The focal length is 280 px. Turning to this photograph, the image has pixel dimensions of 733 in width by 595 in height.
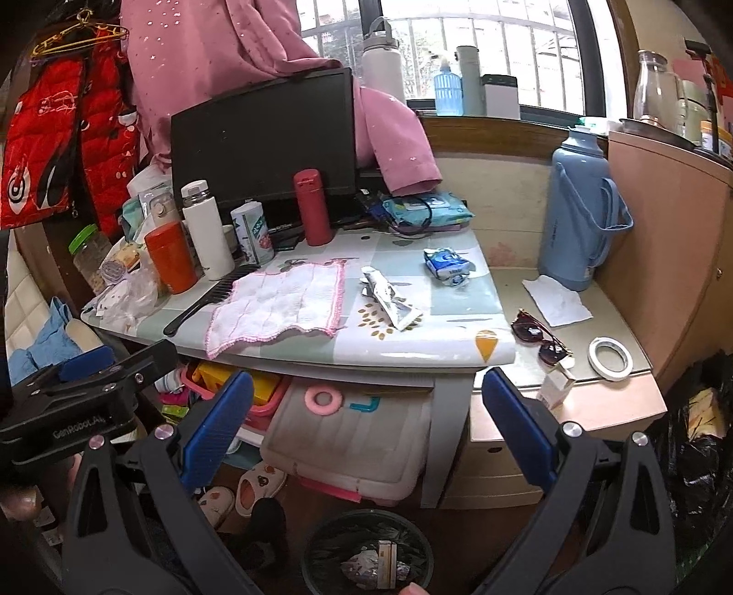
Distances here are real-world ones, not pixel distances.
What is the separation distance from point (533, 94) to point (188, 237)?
1.070 meters

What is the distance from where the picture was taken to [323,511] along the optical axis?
707 mm

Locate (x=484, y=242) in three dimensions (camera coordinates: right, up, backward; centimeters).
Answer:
(31.3, 13.9, -70.0)

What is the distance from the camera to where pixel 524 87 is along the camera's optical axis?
618mm

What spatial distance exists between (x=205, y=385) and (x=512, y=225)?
0.838 m

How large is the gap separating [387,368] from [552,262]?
0.514m

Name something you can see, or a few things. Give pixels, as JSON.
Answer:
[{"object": "black-lined bin", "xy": [367, 556]}]

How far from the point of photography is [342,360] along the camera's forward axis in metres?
0.306

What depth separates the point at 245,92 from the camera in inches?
19.45

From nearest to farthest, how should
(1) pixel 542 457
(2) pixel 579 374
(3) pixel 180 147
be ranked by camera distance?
(1) pixel 542 457
(2) pixel 579 374
(3) pixel 180 147

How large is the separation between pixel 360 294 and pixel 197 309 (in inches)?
11.22

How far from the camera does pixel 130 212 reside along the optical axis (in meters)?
0.580

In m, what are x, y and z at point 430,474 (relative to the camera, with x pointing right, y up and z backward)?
(0.131, -0.374, -0.492)

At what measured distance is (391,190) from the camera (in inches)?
21.43

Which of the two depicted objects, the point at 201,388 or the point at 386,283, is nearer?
the point at 386,283

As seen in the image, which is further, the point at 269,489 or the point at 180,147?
the point at 269,489

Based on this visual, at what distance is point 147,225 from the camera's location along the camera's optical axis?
1.766 ft

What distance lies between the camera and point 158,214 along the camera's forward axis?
1.553 ft
